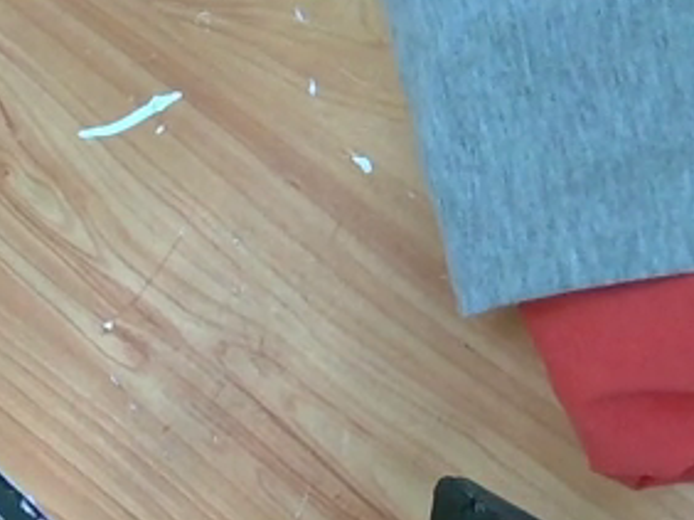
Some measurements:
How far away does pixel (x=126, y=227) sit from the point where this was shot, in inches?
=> Roughly 11.0 in from the viewpoint.
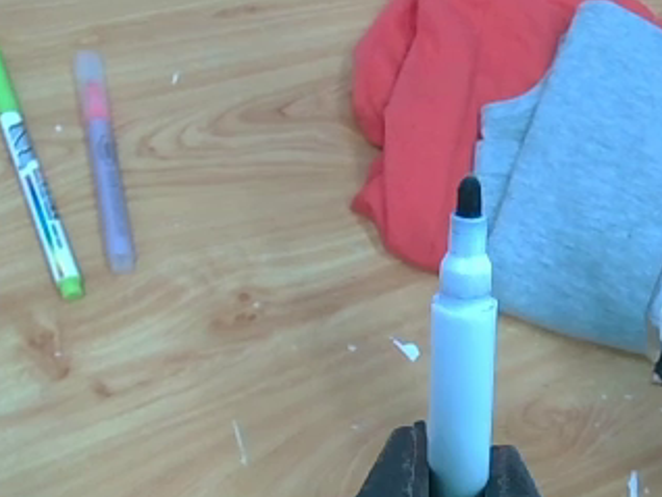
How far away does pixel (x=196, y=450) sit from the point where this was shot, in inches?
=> Roughly 14.8 in from the viewpoint.
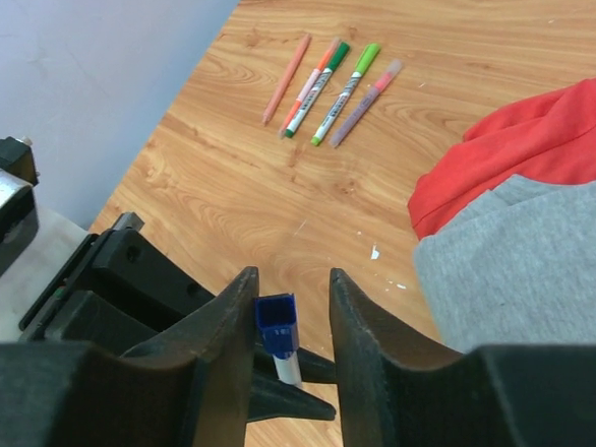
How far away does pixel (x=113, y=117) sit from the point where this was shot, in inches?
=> Roughly 26.6 in from the viewpoint.
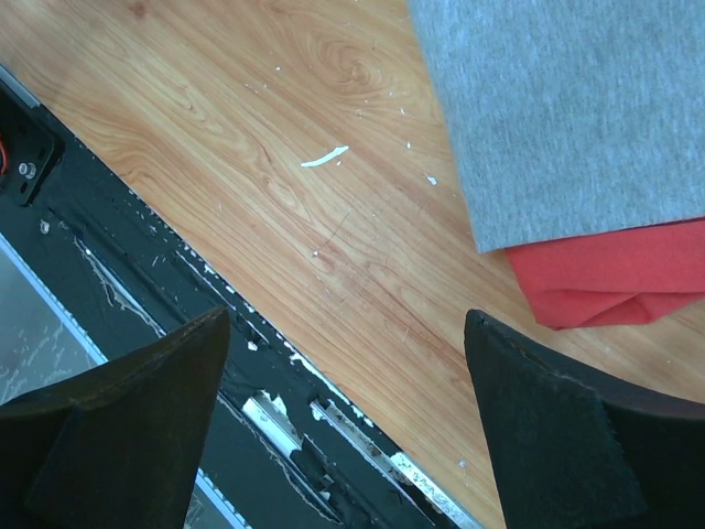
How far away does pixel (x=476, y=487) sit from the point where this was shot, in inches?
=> Roughly 9.5 in from the viewpoint.
